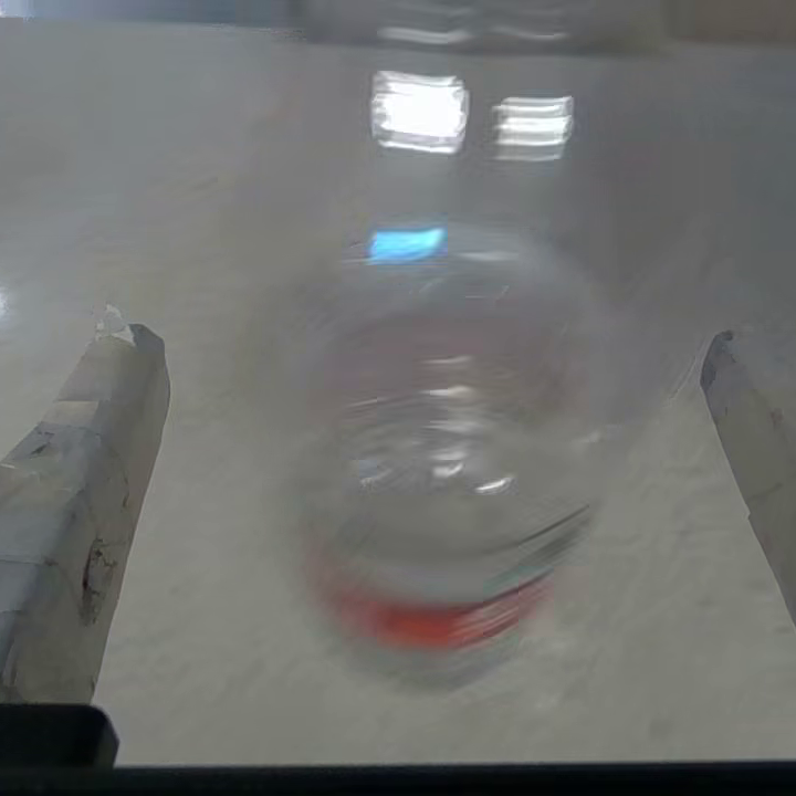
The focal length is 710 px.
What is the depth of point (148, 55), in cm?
35.4
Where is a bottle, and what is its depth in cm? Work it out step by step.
Pixel: (452, 383)
Opposite edges: (300, 456), (603, 452)
Size in the image = sqrt((603 - 300)**2 + (456 - 452)**2) = 303 px
Real size ~ 9.6 cm
Distance = focal length * real size / size in the image = 710 * 9.6 / 303 = 22.5 cm
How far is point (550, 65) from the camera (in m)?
0.329
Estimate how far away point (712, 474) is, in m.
0.217
